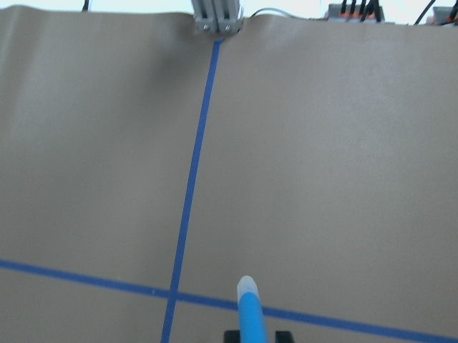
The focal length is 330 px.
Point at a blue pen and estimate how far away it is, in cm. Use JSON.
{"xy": [253, 332], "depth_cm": 16.4}
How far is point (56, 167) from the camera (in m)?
0.478
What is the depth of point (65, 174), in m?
0.474
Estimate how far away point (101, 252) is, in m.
0.434
